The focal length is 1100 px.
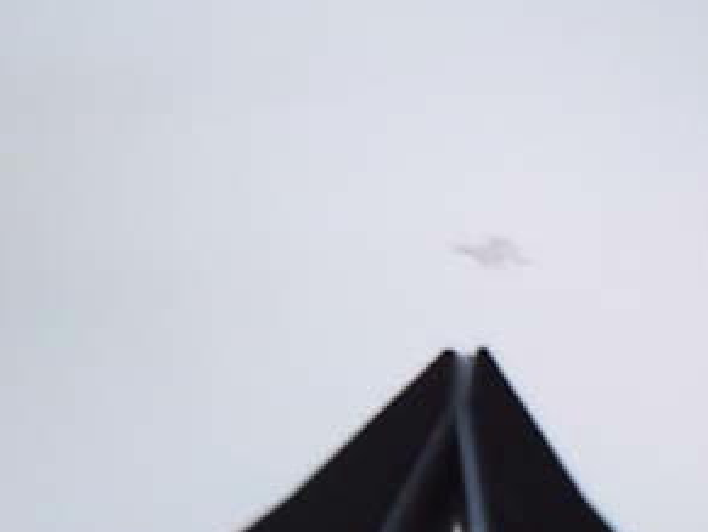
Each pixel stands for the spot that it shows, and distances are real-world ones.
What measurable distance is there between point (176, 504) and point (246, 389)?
3.6 centimetres

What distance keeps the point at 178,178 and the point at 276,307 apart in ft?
0.268

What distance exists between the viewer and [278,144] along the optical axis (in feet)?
1.265

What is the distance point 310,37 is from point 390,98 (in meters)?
0.067

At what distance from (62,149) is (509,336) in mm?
192

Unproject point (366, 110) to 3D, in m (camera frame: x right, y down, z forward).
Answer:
(0.004, -0.055, 0.394)

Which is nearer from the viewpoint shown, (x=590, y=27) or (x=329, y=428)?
(x=329, y=428)

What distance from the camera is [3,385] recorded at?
314 mm

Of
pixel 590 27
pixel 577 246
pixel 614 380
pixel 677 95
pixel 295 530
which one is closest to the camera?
pixel 295 530

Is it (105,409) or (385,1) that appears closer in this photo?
(105,409)

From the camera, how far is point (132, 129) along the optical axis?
0.410 metres

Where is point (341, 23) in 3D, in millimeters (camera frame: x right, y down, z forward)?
(-5, -100, 455)

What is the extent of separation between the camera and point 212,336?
1.025 ft

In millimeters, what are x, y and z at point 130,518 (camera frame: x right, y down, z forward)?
(-51, 58, 271)

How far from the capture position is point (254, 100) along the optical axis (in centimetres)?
41.2

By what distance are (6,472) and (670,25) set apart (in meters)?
0.279

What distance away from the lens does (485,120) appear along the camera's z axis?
0.377 metres

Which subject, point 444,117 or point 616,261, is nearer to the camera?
point 616,261

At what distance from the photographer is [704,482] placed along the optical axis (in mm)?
245

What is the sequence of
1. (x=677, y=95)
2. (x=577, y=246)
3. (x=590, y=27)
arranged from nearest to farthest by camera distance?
(x=577, y=246)
(x=677, y=95)
(x=590, y=27)

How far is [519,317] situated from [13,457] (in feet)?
0.432

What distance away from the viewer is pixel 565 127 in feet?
1.196

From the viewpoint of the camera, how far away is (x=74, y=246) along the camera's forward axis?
35.8 cm
